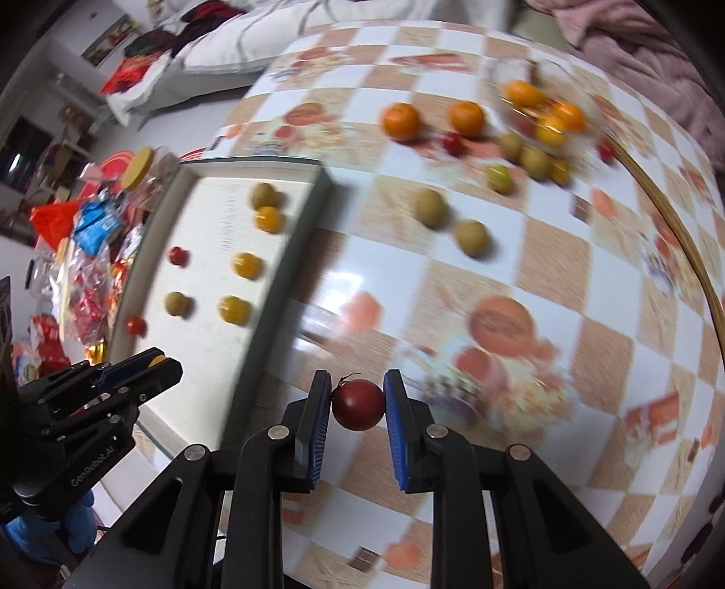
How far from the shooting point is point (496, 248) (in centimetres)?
19.0

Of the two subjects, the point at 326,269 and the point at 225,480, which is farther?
the point at 326,269

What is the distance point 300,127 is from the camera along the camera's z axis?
0.860 feet

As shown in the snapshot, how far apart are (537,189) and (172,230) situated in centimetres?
39.4

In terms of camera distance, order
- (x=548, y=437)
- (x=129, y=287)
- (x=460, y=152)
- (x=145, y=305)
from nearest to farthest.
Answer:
(x=548, y=437) → (x=460, y=152) → (x=129, y=287) → (x=145, y=305)

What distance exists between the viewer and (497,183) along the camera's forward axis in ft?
0.607

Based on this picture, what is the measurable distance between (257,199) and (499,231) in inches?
8.06

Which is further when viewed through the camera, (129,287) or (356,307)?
(129,287)

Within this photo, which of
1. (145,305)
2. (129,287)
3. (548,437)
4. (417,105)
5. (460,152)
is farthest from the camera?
(145,305)

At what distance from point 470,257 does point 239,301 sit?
18.6 cm

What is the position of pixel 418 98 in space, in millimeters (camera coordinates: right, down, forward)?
(68, -227, 232)

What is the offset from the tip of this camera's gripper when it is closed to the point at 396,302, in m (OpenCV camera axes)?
(0.028, -0.041, 0.073)

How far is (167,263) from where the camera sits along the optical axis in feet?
0.887

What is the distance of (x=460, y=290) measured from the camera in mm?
192

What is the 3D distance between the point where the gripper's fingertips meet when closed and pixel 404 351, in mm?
74

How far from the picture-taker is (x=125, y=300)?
0.816 ft

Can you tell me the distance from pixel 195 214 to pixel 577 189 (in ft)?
1.308

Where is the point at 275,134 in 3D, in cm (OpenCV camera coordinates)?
(-9.4, -20.3, 26.9)

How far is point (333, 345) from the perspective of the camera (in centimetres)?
20.9

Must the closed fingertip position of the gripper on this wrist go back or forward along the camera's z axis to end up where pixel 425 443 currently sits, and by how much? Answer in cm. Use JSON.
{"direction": "back", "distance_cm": 5.7}

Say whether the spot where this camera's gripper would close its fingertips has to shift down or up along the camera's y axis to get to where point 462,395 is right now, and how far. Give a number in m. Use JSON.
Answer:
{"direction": "down", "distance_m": 0.024}

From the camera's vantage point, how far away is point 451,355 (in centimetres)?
18.6

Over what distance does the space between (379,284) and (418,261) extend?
35mm

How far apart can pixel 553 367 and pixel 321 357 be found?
6.96 inches

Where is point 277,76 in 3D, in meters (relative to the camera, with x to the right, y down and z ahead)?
(-0.118, -0.353, 0.302)

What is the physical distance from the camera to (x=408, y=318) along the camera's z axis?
0.650 feet

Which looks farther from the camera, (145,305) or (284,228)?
(145,305)
